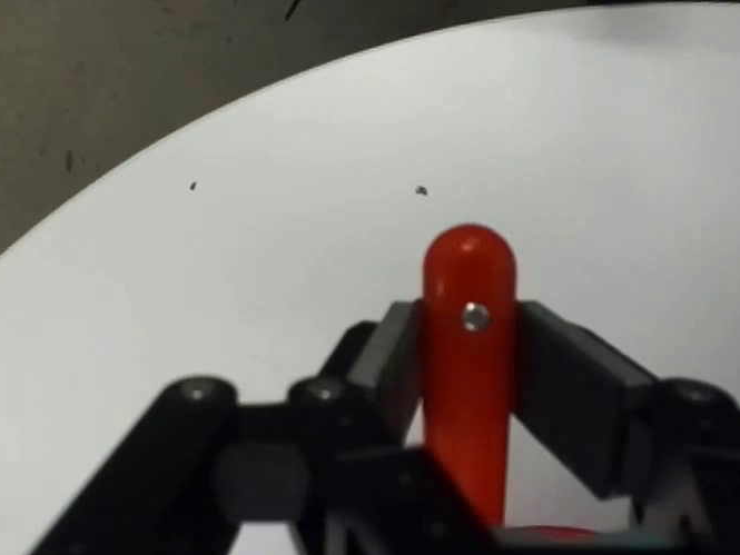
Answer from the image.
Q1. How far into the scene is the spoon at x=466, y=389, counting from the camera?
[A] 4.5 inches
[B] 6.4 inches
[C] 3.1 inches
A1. B

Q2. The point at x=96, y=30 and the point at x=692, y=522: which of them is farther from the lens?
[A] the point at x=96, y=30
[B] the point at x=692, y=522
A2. A

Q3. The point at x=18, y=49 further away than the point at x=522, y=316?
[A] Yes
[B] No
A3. A

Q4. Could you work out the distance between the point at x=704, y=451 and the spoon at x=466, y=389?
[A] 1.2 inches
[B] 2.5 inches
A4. B

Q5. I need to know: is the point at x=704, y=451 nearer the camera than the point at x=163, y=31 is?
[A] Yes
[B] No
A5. A

